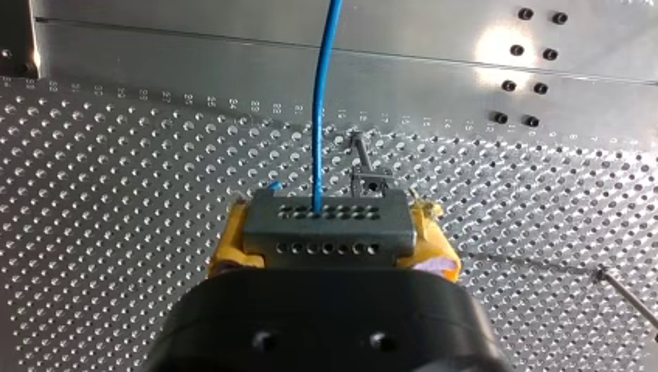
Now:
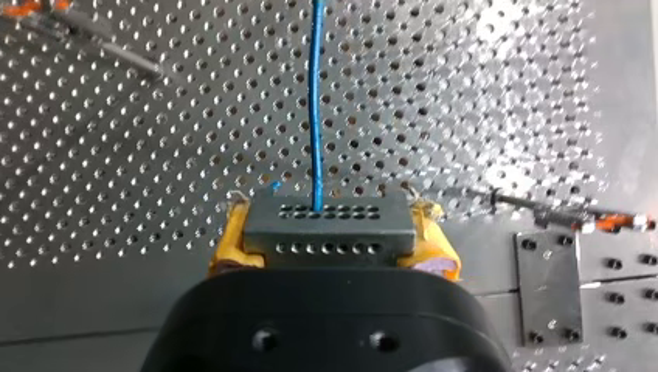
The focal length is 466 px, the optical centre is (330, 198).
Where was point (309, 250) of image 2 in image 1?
moved
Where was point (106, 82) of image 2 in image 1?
out of view
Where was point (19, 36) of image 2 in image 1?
out of view
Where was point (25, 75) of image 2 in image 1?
out of view
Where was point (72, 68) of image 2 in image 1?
out of view
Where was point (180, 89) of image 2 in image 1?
out of view
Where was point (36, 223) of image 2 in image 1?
out of view
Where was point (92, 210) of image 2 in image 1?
out of view
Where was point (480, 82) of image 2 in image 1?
out of view
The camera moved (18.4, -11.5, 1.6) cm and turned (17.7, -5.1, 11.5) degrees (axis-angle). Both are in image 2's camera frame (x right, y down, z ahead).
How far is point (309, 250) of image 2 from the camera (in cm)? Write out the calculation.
Match in image 1: it moved, so can't triangulate
Depth ≈ 11.9 cm
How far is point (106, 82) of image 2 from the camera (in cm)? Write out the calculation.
Match in image 1: out of view, so can't triangulate
Depth ≈ 41.8 cm
